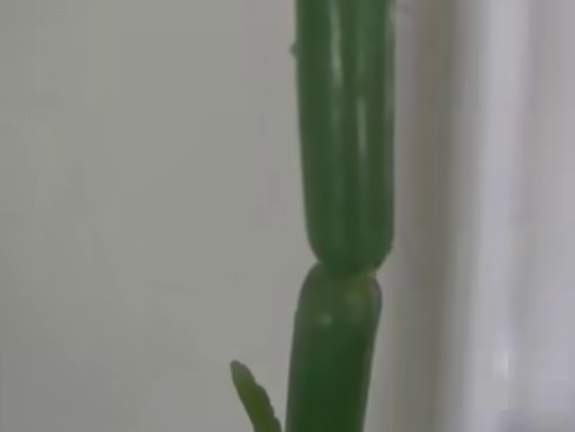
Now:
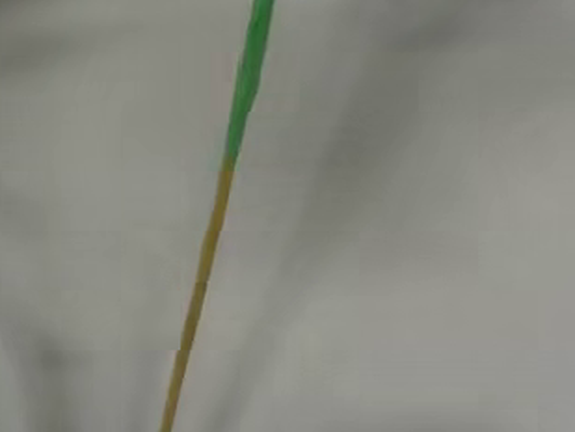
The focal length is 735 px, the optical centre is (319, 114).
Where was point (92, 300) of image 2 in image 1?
out of view
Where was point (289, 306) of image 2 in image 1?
out of view
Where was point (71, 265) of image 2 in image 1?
out of view
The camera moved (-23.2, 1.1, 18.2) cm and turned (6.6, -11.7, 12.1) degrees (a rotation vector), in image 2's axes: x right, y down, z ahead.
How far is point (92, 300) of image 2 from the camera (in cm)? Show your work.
In image 1: out of view, so can't triangulate
Estimated depth ~ 17.7 cm
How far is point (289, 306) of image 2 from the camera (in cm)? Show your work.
In image 1: out of view, so can't triangulate
Estimated depth ~ 16.3 cm
